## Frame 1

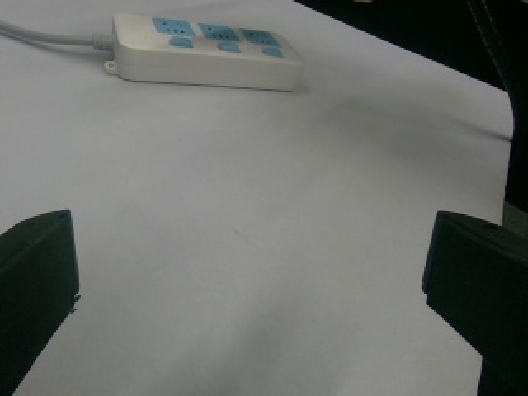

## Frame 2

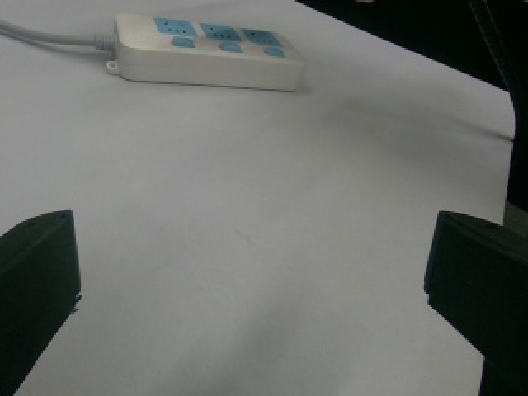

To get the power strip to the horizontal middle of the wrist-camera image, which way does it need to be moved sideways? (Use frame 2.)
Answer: right
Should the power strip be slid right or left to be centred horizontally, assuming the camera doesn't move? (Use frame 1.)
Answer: right
